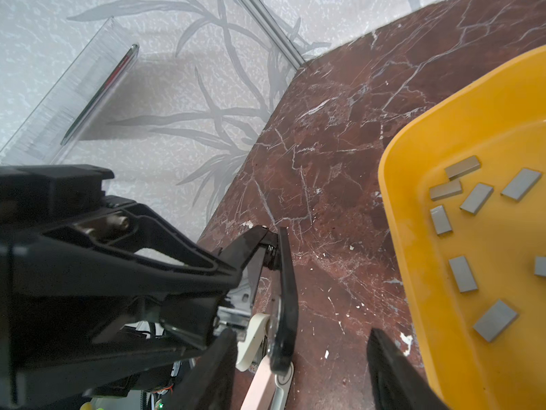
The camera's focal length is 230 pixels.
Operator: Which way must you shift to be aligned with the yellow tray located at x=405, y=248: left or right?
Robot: Pretty sure it's right.
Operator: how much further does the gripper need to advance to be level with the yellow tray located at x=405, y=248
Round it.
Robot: Estimated 0.08 meters.
